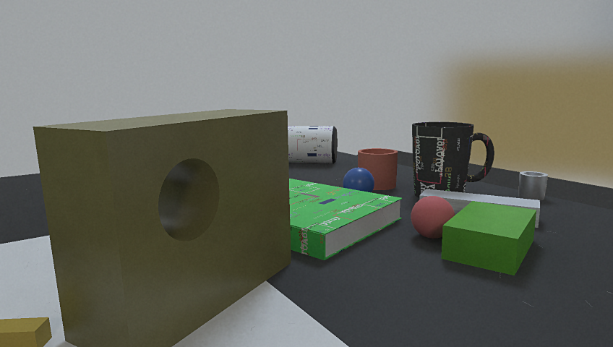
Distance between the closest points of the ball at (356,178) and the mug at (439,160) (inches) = 2
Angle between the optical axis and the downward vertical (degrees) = 78
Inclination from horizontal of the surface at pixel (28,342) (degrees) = 90
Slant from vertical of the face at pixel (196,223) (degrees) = 56
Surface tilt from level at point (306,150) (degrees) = 82
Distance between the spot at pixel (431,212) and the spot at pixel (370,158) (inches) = 9
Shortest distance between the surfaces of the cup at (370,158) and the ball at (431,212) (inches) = 7
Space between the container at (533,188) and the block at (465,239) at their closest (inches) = 6
